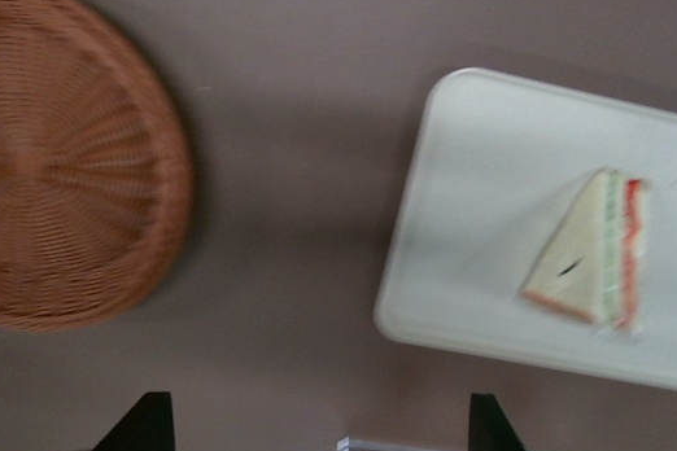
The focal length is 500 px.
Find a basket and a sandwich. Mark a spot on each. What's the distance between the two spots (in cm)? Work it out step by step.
Basket: at (49, 156), depth ~ 43.4 cm
Sandwich: at (590, 253), depth ~ 42.9 cm
Gap across the image ~ 47.4 cm
Depth gap = 43.4 - 42.9 = 0.5 cm
Straight-line distance = sqrt(gap across the image**2 + depth gap**2) = sqrt(47.4**2 + 0.5**2) = 47.4 cm
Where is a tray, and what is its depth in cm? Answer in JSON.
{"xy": [488, 180], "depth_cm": 44.8}
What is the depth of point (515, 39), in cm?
40.7
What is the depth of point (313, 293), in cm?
49.1
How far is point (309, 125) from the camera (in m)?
0.432
